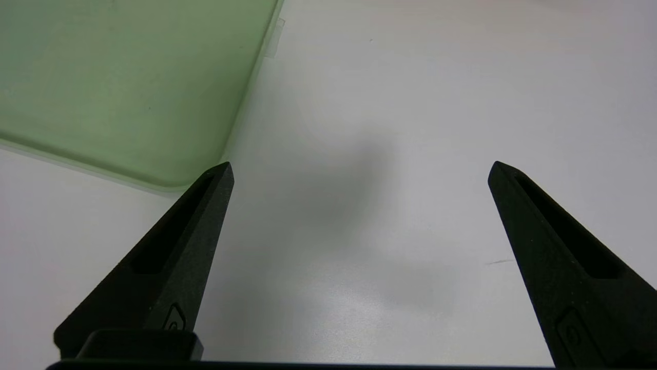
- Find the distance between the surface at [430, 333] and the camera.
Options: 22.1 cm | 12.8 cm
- 22.1 cm
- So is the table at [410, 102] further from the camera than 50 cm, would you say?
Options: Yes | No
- No
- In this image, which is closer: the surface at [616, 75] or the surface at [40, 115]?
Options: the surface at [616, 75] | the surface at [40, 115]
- the surface at [40, 115]
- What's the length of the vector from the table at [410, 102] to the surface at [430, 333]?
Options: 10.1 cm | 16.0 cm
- 16.0 cm
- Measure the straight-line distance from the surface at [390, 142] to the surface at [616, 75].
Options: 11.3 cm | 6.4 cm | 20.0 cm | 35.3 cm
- 20.0 cm
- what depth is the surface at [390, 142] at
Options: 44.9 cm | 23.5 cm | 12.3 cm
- 23.5 cm
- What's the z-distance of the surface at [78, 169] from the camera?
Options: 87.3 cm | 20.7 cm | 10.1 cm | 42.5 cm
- 20.7 cm
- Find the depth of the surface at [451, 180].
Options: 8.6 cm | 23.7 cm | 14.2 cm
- 23.7 cm
